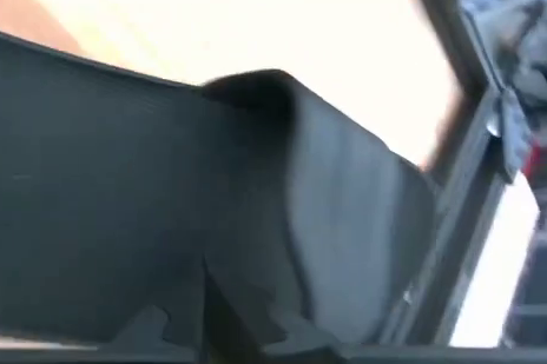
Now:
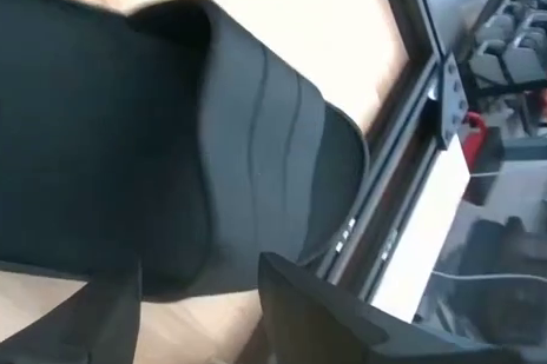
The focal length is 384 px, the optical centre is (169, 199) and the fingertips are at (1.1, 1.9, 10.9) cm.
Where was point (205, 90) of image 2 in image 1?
[292, 166]
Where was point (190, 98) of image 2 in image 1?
[269, 167]
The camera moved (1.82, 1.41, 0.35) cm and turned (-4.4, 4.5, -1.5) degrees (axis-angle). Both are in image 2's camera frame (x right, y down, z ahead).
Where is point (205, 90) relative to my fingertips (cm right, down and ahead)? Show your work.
In image 1: (292, 166)
Lens distortion: small
With the camera's turn undone = (292, 166) rotated by (4.4, -4.5, 1.5) degrees = (262, 140)
Parallax in x = 262 - 205 = 57 px
Pixels from centre = 262 - 169 = 93 px
Depth = (focal length * move right - pixels from centre * move ahead) / parallax = (384 * 1.82 - 93 * 0.35) / 57 = (698.88 - 32.55) / 57 = 666.33 / 57 = 11.7 cm
Right of the camera = (x - centre x) * depth / focal length = (205 - 169) * 11.7 / 384 = 1.1 cm
Down from the camera = (y - centre y) * depth / focal length = (90 - 199) * 11.7 / 384 = -3.3 cm
Offset = (right, down, depth) - fingertips = (1.1, -3.3, 11.7) - (1.1, 1.9, 10.9) = (0.0, -5.2, 0.8) cm
Between the fingers? no
